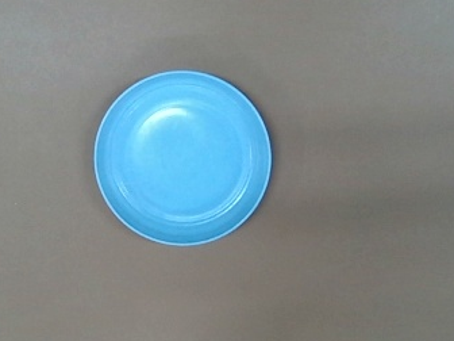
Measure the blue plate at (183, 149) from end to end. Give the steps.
True span ≈ 19.9 cm
Opposite edges: (95, 157), (270, 157)
Span in pixels = 270 - 95 = 175 px
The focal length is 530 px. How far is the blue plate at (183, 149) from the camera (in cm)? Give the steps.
Distance = focal length * true span / span in pixels = 530 * 19.9 / 175 = 60.3 cm
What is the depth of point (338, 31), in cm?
58.3
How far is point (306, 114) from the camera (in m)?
0.602
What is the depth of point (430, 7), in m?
0.576
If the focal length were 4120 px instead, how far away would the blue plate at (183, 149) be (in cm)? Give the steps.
Distance = focal length * true span / span in pixels = 4120 * 19.9 / 175 = 468.5 cm
